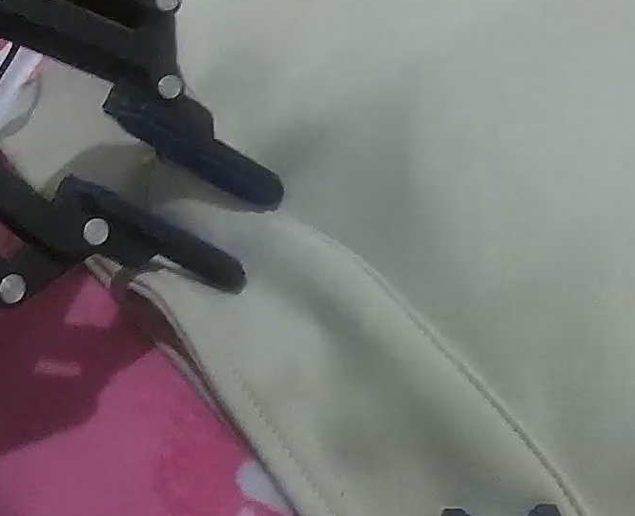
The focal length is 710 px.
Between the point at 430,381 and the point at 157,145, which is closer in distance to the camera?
the point at 430,381

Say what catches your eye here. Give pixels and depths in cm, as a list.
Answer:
- pink flowered blanket (56, 489): 20.4 cm

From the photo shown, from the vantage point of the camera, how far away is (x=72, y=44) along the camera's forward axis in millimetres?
191

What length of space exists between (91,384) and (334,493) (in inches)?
3.95

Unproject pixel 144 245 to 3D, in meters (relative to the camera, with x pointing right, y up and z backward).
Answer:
(-0.051, 0.005, -0.205)

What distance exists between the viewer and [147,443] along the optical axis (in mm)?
204

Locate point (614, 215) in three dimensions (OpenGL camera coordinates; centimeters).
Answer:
(7.4, 1.3, -16.8)

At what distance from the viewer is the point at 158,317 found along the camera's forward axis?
0.220 meters

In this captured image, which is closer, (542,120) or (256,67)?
(542,120)

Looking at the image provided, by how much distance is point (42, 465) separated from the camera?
8.28 inches

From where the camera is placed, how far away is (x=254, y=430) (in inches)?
7.02

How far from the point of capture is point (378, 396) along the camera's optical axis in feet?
0.557

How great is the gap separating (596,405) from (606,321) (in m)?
0.021

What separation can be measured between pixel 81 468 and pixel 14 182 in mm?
88

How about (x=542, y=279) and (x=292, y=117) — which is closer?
(x=542, y=279)

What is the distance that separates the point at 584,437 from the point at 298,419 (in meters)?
0.071

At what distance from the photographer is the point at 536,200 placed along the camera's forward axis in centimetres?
17.8

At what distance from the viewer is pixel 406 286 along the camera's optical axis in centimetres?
18.4
